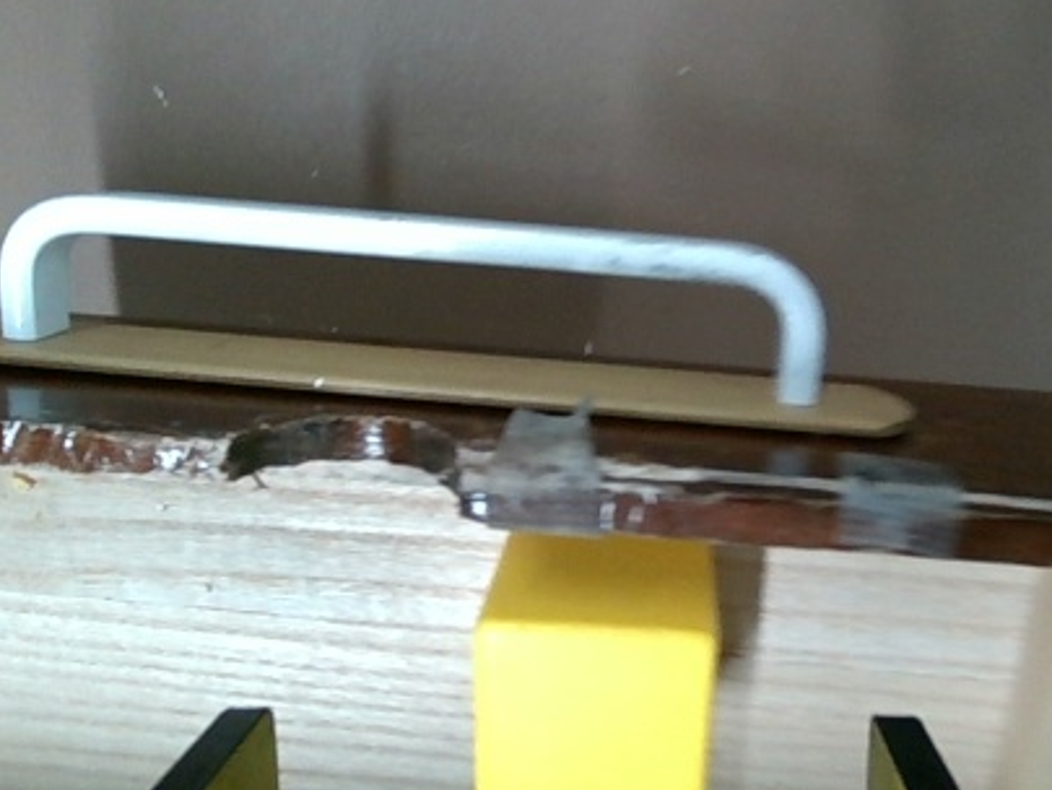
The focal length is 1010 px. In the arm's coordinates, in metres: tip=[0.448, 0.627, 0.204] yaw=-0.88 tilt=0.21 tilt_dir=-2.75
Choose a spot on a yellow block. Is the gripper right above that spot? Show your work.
Yellow block: pixel (598, 627)
Spot straight below the gripper: (647, 356)
Gap right in the image: about -0.001 m
Gap up in the image: about -0.008 m
Image right, in the arm's axes = (cos(yaw), sin(yaw)) = (cos(-0.88), sin(-0.88)) = (0.637, -0.771)
Image up, in the arm's axes = (-sin(yaw), cos(yaw)) = (0.771, 0.637)
Move = gap right * image right + gap up * image up = -0.001 * (0.637, -0.771) + (-0.008) * (0.771, 0.637) = (-0.007, -0.004) m
Target = tip + move = (0.448, 0.627) + (-0.007, -0.004) = (0.441, 0.623) m
Distance to move = sqrt((-0.007)^2 + (-0.004)^2) = 0.008 m
Lined up (within 0.02 m)? 0.008 < 0.02, so yes
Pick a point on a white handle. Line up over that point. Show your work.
White handle: pixel (45, 232)
Spot straight below the gripper: (647, 356)
Gap right in the image: about -0.113 m
Gap up in the image: about 0.074 m
Image right, in the arm's axes = (cos(yaw), sin(yaw)) = (cos(-0.88), sin(-0.88)) = (0.637, -0.771)
Image up, in the arm's axes = (-sin(yaw), cos(yaw)) = (0.771, 0.637)
Move = gap right * image right + gap up * image up = -0.113 * (0.637, -0.771) + 0.074 * (0.771, 0.637) = (-0.015, 0.134) m
Target = tip + move = (0.448, 0.627) + (-0.015, 0.134) = (0.433, 0.761) m
Distance to move = sqrt((-0.015)^2 + 0.134^2) = 0.135 m
Lined up before the move (within 0.02 m)? 0.135 >= 0.02, so no
